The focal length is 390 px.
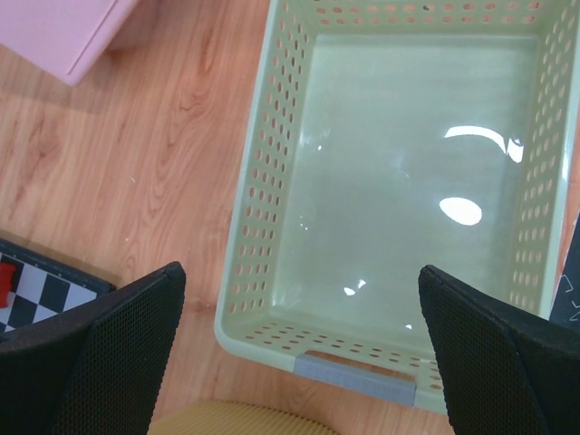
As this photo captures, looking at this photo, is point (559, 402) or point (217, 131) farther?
point (217, 131)

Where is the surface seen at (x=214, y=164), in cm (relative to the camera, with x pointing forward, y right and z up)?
(39.4, -7.5, 5.3)

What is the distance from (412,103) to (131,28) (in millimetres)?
327

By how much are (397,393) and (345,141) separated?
0.689ft

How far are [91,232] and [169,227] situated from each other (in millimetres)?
103

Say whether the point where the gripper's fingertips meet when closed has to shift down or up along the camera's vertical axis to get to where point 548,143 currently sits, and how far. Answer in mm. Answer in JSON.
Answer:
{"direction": "up", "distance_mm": 68}

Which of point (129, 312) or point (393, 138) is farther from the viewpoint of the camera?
point (393, 138)

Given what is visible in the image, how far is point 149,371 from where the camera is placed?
0.118 metres

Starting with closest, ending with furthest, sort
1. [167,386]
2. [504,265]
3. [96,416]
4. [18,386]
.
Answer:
1. [18,386]
2. [96,416]
3. [504,265]
4. [167,386]

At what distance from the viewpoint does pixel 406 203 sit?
12.90 inches

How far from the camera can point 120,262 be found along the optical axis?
0.420 m

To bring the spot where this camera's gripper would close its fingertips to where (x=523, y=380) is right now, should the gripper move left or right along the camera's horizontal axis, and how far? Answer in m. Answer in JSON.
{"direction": "right", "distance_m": 0.044}

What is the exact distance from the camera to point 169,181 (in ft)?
1.342

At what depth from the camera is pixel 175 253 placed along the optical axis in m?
0.399

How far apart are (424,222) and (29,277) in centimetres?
41.8

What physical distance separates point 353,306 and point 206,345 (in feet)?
0.492

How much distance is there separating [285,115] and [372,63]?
94 millimetres

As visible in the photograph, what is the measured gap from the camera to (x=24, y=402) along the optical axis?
66 mm

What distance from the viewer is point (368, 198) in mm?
339

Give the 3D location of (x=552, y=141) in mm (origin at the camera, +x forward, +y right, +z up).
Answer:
(243, 168, 48)

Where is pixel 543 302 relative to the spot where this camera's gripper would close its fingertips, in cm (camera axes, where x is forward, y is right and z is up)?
(6.7, 14.0, -2.8)

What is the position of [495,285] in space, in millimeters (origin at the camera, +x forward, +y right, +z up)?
(299, 161, -53)

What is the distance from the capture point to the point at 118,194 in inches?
16.94

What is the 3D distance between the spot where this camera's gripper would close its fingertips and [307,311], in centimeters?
20.9

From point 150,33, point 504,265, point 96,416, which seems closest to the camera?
point 96,416

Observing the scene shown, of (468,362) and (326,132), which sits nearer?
(468,362)

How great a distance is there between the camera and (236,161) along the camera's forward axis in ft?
1.266
